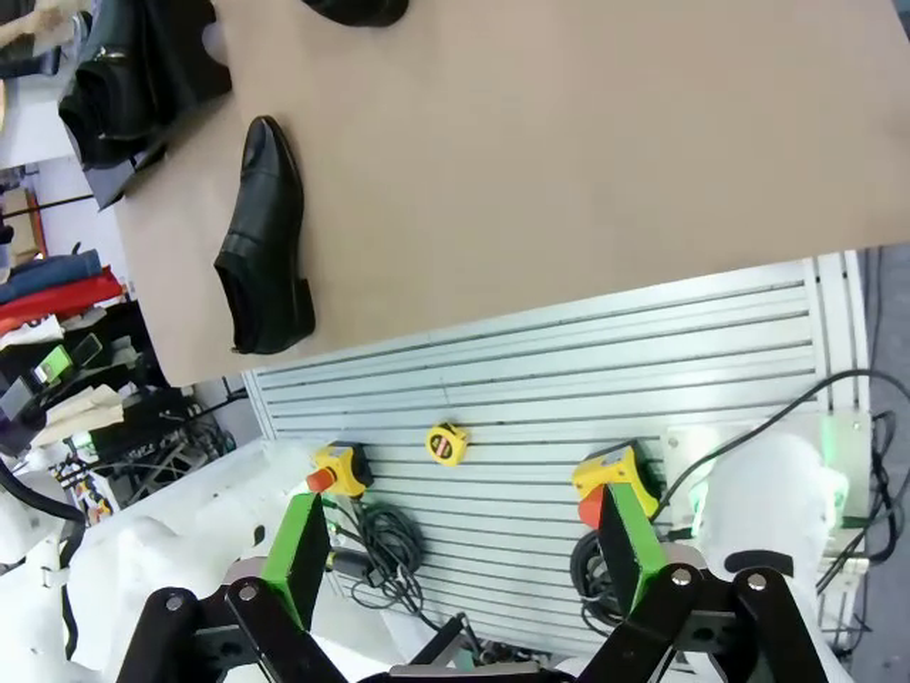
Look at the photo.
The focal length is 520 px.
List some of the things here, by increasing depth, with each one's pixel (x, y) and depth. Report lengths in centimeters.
1. black leather shoe: [114, 73]; 46.6 cm
2. black leather shoe: [272, 309]; 54.3 cm
3. yellow tape measure: [447, 443]; 72.6 cm
4. blue folded cloth: [37, 275]; 134.6 cm
5. red folded cloth: [66, 300]; 143.4 cm

